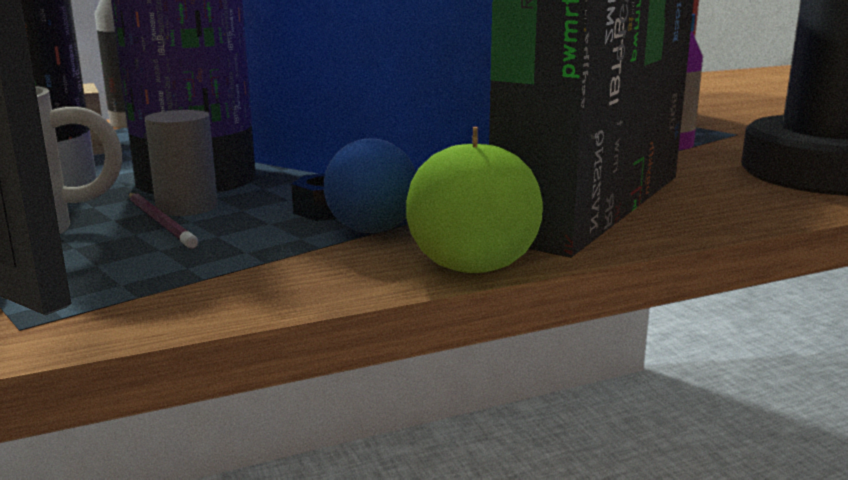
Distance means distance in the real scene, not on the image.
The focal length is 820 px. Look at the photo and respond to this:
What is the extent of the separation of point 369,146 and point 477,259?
0.349 feet

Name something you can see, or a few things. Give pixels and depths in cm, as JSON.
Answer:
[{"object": "cylinder", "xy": [181, 162], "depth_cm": 52.0}, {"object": "ball", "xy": [369, 185], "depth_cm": 46.5}]

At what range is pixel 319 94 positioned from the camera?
605 mm

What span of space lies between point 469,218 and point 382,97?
20.1 centimetres

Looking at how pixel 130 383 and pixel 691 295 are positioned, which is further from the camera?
pixel 691 295

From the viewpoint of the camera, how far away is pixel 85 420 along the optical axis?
35.2cm

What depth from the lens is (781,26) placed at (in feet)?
13.746

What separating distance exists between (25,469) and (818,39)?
1151 millimetres

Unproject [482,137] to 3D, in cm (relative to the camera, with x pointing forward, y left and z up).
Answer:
(54.1, -3.9, 6.8)

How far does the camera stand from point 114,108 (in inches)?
30.90

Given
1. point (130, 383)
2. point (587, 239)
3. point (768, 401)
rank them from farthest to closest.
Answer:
point (768, 401) > point (587, 239) > point (130, 383)

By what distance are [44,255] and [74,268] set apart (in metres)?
0.257

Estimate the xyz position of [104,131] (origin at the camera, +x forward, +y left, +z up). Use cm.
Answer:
(49.6, 19.3, 6.6)

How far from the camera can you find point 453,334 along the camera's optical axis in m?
0.415

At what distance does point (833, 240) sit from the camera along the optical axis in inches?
19.97

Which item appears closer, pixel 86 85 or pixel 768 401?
pixel 86 85

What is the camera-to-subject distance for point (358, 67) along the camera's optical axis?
578mm

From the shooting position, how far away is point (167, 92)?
0.549 m
